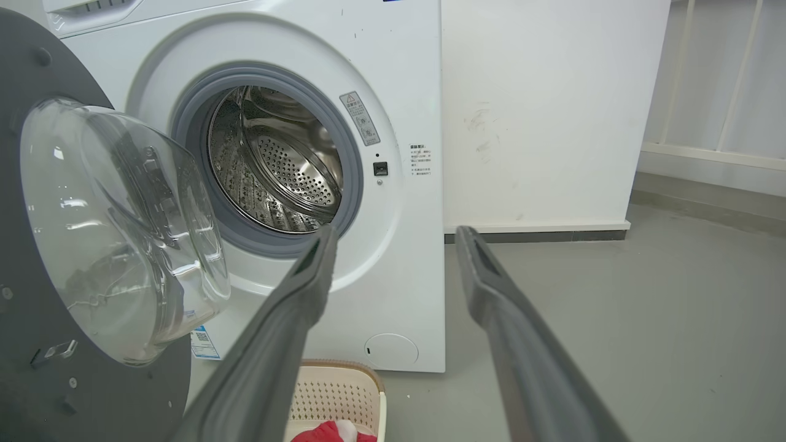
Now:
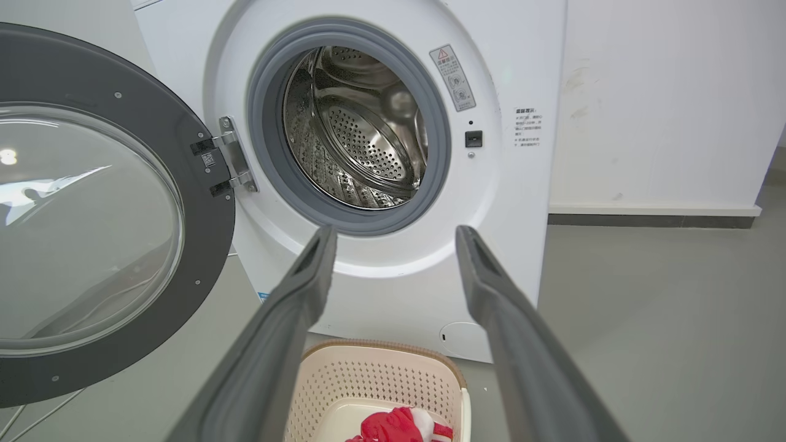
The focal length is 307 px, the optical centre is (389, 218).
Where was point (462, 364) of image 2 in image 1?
[385, 375]
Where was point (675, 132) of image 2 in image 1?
[558, 163]
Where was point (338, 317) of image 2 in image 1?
hidden
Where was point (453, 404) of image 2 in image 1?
[376, 413]
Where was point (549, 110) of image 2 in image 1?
[436, 147]
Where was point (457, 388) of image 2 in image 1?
[377, 397]
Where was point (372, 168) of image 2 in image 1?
[302, 195]
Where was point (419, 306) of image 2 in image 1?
[344, 322]
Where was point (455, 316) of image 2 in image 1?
[380, 328]
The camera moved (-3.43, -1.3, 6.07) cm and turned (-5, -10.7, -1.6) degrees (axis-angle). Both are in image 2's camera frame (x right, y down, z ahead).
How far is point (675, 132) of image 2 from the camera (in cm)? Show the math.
Match in image 1: (558, 163)
Lens distortion: too large to triangulate
Depth by eye ≈ 79.1 cm
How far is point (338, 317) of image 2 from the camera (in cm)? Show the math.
Match in image 1: hidden, so can't triangulate
Depth by eye ≈ 67.9 cm
